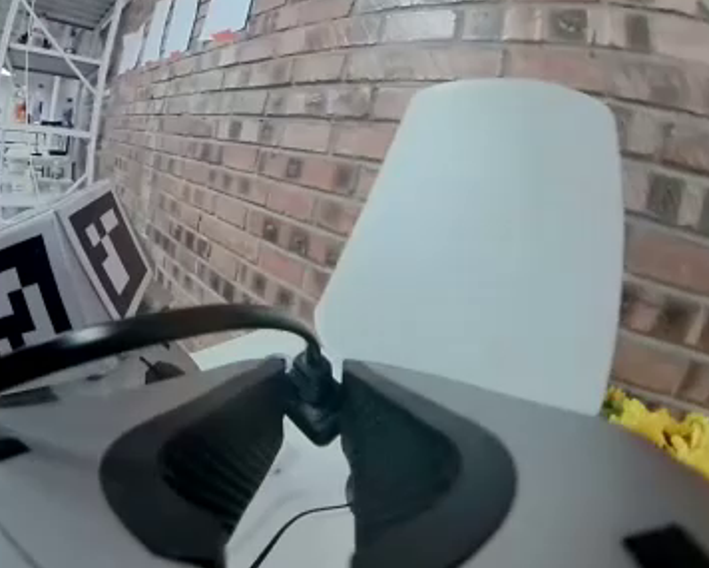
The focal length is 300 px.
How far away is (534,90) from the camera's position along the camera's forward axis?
0.11 meters

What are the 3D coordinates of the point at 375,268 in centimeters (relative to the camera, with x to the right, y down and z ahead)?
(1.2, -0.8, 16.7)

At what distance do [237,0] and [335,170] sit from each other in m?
0.55

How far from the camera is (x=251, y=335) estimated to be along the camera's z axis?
1.636 feet

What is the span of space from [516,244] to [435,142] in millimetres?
66

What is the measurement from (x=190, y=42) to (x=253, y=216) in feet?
2.03

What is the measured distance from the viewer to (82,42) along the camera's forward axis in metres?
1.23

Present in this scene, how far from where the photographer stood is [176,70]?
2.178 feet

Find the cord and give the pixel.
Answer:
(96,339)

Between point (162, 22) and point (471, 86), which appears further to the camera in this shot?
point (162, 22)

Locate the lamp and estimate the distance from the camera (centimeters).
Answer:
(480, 236), 13.3 centimeters

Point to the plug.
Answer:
(313, 403)

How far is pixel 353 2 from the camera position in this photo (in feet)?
1.16

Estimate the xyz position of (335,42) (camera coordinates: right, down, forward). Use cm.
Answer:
(-2.2, -39.1, 39.0)

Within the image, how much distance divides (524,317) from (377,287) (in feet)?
0.24

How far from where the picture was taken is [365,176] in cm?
41.9

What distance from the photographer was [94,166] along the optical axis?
123.6 cm

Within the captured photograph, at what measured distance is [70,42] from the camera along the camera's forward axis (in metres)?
1.15

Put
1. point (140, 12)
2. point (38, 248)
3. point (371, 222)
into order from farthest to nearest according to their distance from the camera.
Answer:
point (140, 12)
point (371, 222)
point (38, 248)

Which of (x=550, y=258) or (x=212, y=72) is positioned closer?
(x=550, y=258)
